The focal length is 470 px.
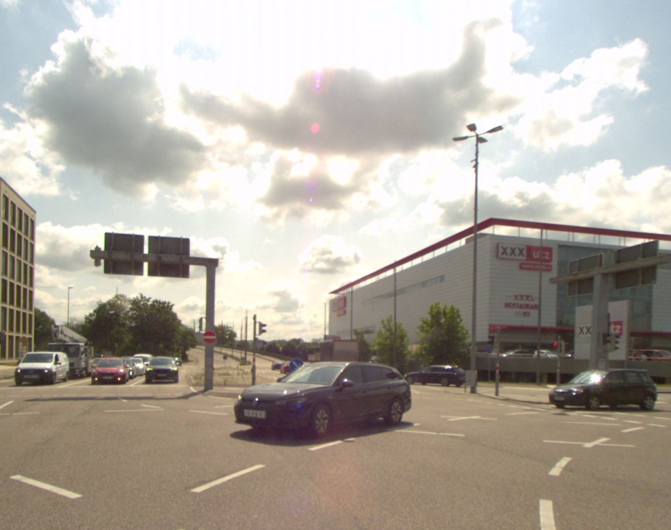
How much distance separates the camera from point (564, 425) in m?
12.3

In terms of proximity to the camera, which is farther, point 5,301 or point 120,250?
point 5,301

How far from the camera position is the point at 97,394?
17953mm

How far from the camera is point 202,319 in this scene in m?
20.4

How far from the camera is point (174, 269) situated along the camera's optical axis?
21.0 metres

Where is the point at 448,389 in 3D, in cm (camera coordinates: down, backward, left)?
(736, -2732, -659)

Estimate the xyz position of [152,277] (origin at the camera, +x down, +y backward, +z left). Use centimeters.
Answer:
(60, -2067, 816)

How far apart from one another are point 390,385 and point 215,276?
12.2 metres

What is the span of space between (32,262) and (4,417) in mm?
68228

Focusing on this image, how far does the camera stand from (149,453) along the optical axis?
288 inches

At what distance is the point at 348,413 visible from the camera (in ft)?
30.9

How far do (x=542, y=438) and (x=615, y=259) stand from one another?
48.7ft

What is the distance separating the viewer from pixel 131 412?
1250 cm

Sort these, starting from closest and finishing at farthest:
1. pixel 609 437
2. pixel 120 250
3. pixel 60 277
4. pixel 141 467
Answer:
1. pixel 141 467
2. pixel 609 437
3. pixel 120 250
4. pixel 60 277

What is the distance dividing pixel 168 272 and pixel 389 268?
3069 centimetres

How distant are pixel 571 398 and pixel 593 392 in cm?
77

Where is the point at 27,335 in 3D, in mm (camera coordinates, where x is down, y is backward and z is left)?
(10044, -64570, 44759)

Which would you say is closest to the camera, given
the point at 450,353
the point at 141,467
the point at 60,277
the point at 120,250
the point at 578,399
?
the point at 141,467

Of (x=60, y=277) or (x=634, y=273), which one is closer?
(x=634, y=273)

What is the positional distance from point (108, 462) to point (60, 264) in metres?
72.9

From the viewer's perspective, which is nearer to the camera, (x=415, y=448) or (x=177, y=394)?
(x=415, y=448)

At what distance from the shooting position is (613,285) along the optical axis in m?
22.0

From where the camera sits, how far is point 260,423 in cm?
816
